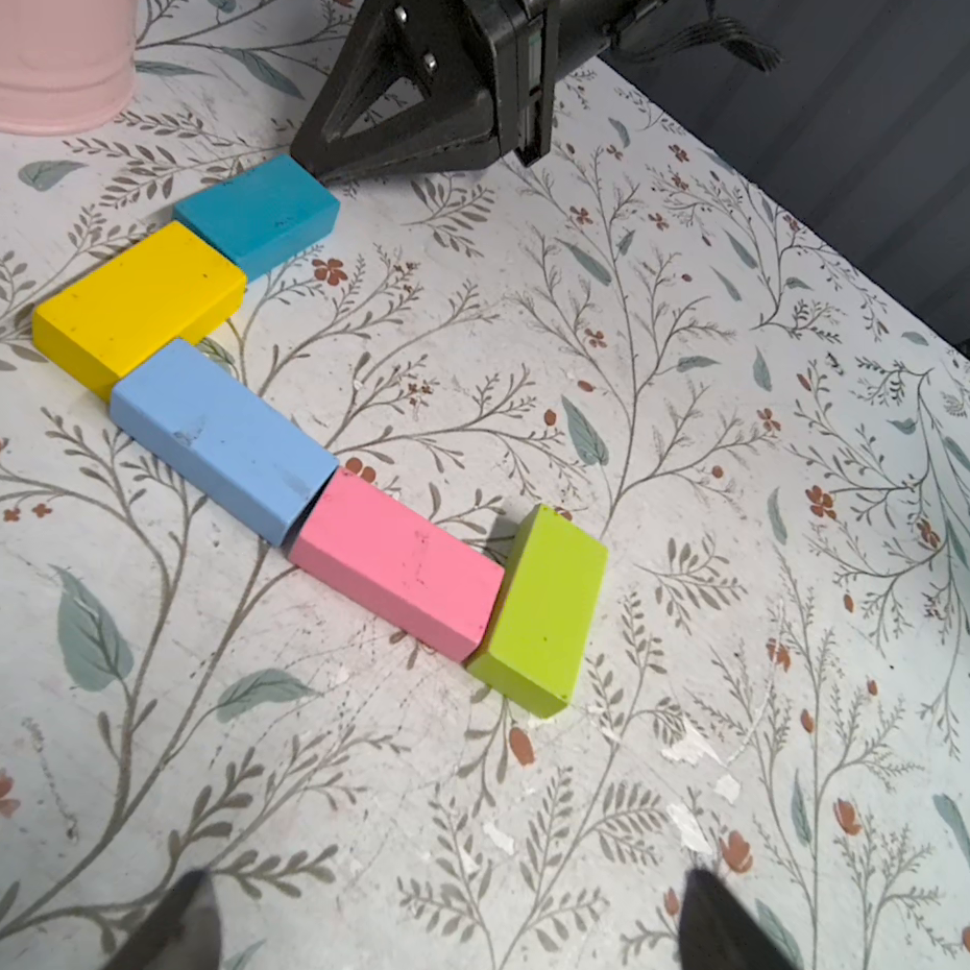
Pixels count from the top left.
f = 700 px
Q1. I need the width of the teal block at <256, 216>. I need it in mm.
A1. 34 millimetres

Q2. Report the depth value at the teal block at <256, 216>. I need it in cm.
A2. 25.1 centimetres

